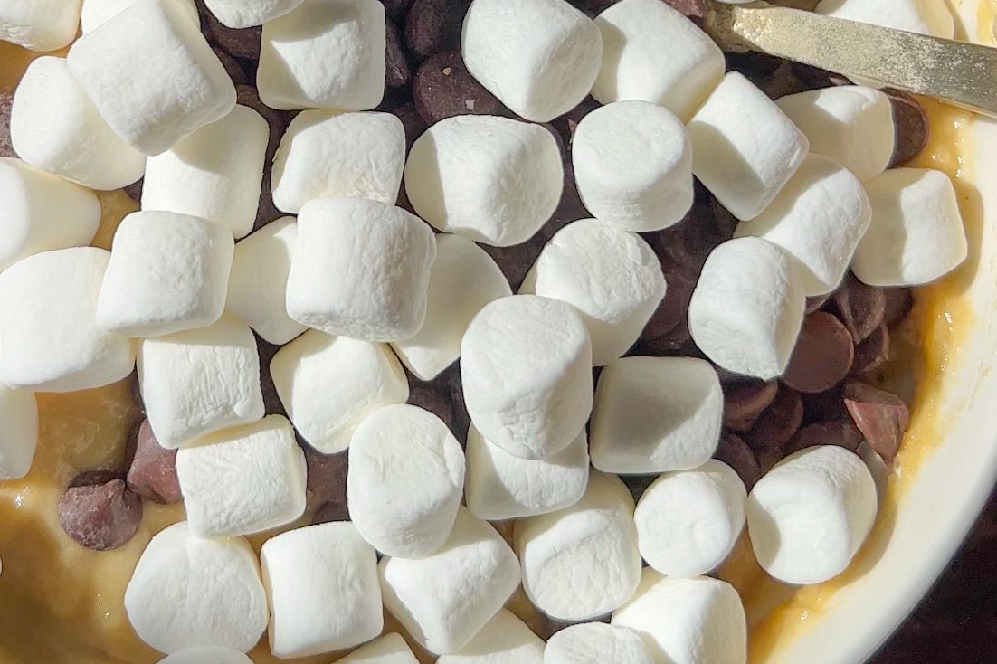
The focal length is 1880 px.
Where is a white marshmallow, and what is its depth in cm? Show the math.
Position in the image: (152, 75)
Endpoints: (91, 30), (215, 120)
Apparent size = sqrt((215 - 91)**2 + (120 - 30)**2) = 153 px
True size ~ 1.4 cm
Depth = focal length * true size / apparent size = 1880 * 1.4 / 153 = 17.2 cm
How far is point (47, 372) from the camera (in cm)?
17.4
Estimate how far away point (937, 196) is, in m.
0.191
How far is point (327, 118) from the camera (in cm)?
18.2
